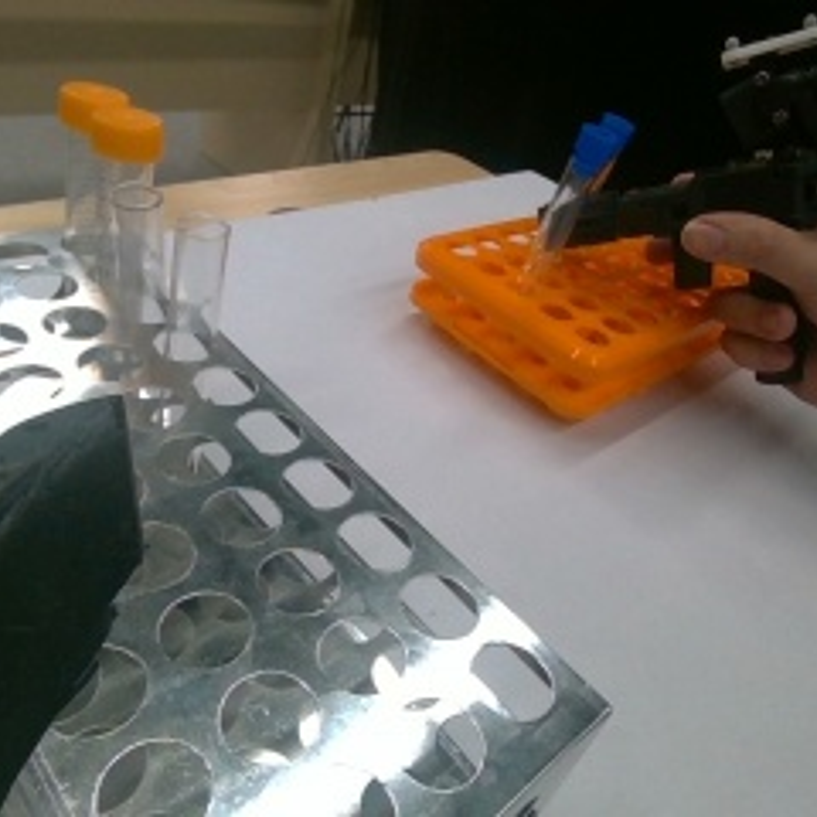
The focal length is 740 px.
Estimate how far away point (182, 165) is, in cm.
214.0
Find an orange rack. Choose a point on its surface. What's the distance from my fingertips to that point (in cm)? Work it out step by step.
Where the fingertips would meet: at (487, 421), depth ≈ 11.2 cm
Orange rack: at (590, 331), depth ≈ 35.5 cm
Ahead = object depth - fingertip depth = 35.5 - 11.2 = 24.3 cm
Right of the fingertips ≈ 7.1 cm
Down from the fingertips ≈ -3.9 cm
Total distance = √(ahead² + right² + down²) = √(24.3² + 7.1² + (-3.9)²) = 25.6 cm
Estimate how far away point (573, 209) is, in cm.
34.3
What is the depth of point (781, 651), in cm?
28.2
